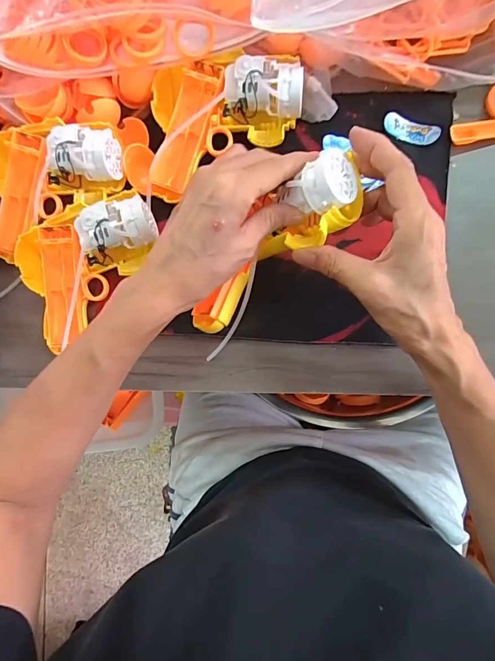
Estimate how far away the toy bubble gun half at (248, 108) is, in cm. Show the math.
Edges: (152, 111), (302, 111)
Real span ≈ 13.6 cm
Span in the image = 302 − 152 = 150 px
Focal length ≈ 380 px
Distance from the camera = focal length × real span / span in the image = 380 × 13.6 / 150 = 34.5 cm
